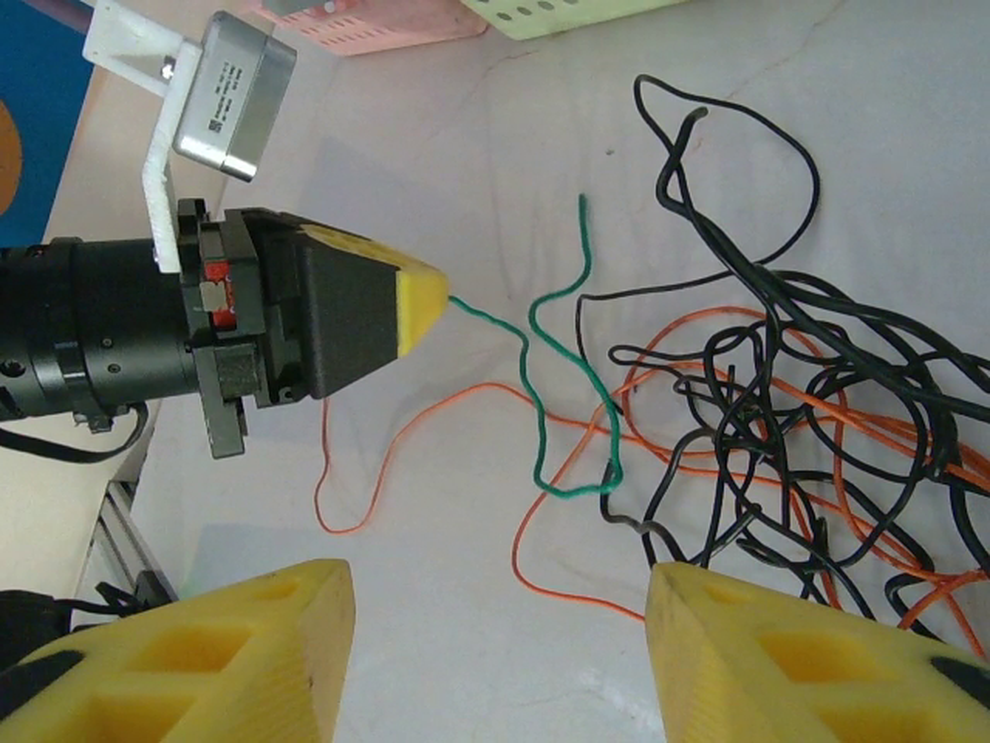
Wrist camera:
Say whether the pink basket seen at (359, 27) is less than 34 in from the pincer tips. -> yes
